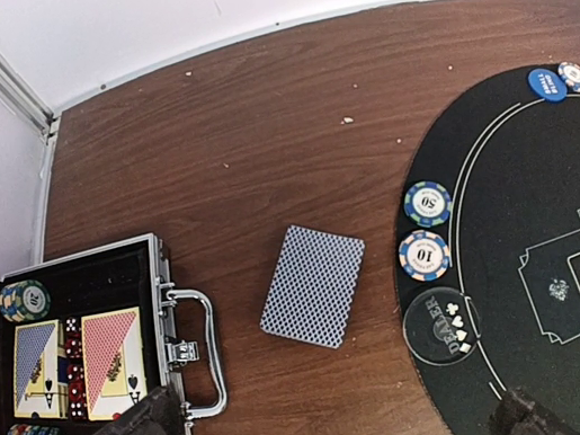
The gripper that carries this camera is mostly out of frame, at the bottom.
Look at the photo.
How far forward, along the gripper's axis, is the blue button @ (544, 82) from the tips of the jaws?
It's 0.336 m.

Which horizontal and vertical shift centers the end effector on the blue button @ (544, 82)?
Jog 0.235 m right and 0.076 m up.

